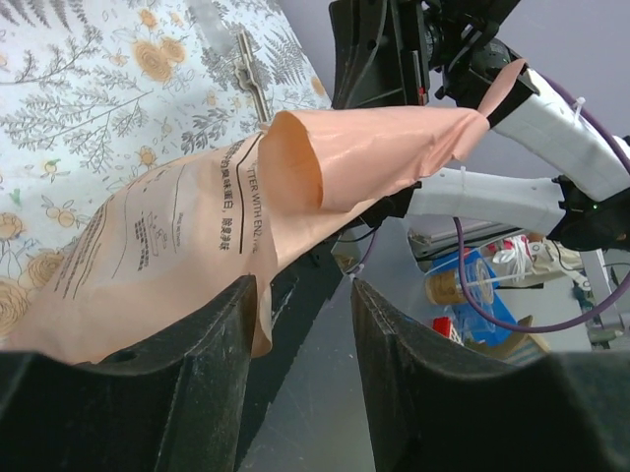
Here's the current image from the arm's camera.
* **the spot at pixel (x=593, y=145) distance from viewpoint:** 414 millimetres.
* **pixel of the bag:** (x=168, y=247)
